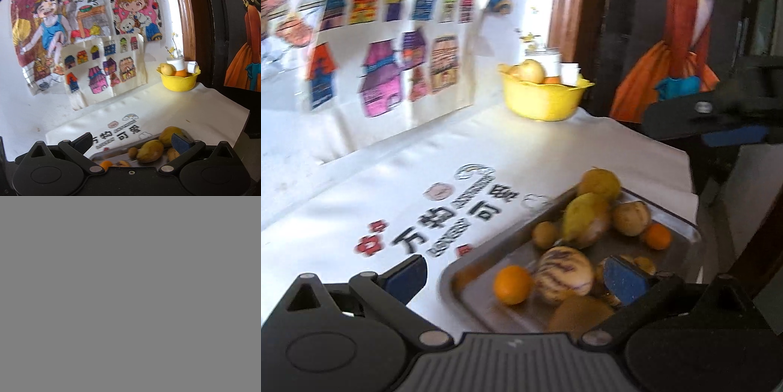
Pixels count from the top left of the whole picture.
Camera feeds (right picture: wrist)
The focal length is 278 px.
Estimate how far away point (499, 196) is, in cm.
37.5
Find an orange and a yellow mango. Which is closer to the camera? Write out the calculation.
Orange: pixel (512, 284), depth: about 22.6 cm
Yellow mango: pixel (582, 216), depth: about 29.0 cm
Compare the depths: 22.6 < 29.0
Closer: orange
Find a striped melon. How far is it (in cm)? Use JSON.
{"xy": [563, 274], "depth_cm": 21.7}
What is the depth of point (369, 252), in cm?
26.1
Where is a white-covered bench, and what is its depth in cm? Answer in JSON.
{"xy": [326, 193], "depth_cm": 32.1}
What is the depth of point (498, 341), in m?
0.058
